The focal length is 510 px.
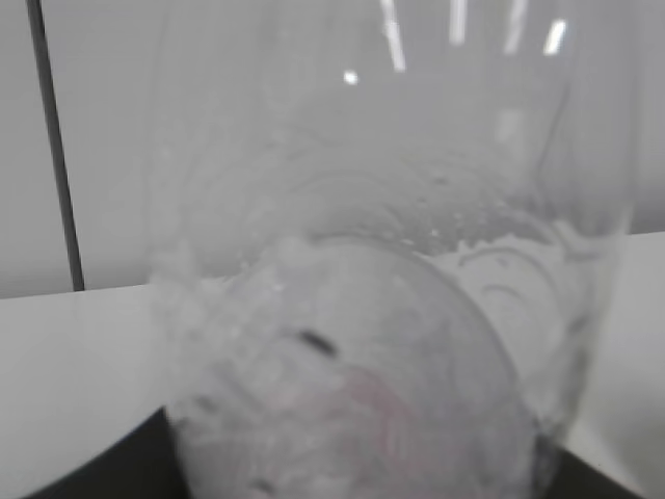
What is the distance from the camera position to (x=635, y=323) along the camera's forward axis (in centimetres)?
37.4

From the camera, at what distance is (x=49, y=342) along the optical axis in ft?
0.84

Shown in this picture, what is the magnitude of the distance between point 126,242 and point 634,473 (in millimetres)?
318

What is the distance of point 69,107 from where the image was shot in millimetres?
298

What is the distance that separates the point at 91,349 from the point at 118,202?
107mm

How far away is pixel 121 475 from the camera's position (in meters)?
0.07

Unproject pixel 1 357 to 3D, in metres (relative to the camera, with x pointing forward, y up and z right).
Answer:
(0.244, -0.058, -0.159)

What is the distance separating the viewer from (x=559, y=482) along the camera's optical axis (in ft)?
0.23

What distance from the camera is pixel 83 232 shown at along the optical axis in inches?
12.87

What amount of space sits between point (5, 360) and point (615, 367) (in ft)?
1.13

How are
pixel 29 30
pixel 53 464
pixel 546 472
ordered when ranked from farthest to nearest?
pixel 29 30 > pixel 53 464 > pixel 546 472

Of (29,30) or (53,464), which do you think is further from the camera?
(29,30)

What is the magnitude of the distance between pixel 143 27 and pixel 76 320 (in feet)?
0.56

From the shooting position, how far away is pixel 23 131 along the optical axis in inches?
11.26

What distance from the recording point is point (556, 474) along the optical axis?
0.232 feet

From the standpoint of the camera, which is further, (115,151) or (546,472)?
(115,151)

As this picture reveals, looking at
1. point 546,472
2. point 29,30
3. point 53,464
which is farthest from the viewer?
point 29,30

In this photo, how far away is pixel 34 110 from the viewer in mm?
284

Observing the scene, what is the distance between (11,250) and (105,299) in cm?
7.3

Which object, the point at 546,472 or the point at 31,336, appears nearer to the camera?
the point at 546,472

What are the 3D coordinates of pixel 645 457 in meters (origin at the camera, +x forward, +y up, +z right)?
(0.262, -0.114, 0.158)

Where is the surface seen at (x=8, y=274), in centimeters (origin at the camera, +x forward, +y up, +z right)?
(31.9, -2.5, -20.3)
